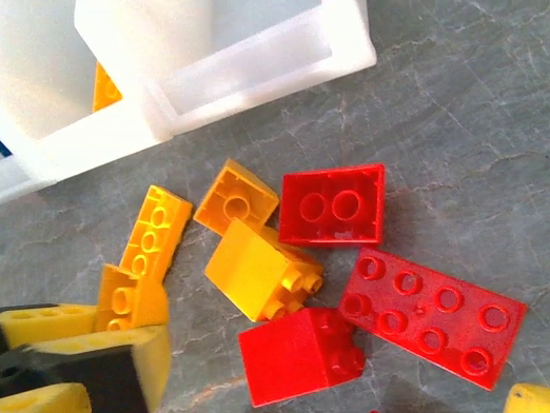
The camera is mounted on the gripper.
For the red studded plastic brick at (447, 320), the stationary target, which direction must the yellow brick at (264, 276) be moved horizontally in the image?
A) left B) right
B

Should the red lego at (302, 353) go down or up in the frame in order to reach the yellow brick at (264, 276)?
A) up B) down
A

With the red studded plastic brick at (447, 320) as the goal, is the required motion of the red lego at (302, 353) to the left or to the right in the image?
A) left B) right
B

